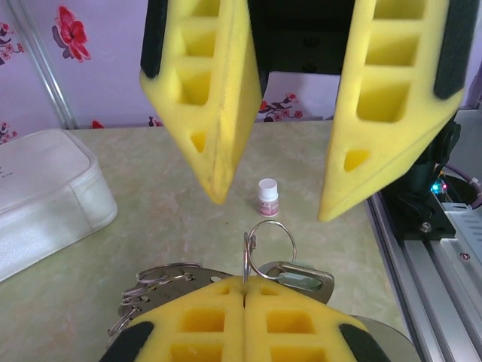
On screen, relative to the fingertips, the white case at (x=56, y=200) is higher.
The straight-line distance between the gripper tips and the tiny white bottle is 32cm.
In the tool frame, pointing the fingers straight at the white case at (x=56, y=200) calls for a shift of 25cm to the left and 14cm down.
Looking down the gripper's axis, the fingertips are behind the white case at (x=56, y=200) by 25cm.
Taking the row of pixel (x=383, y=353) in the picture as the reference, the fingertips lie above it.
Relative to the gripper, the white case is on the left.
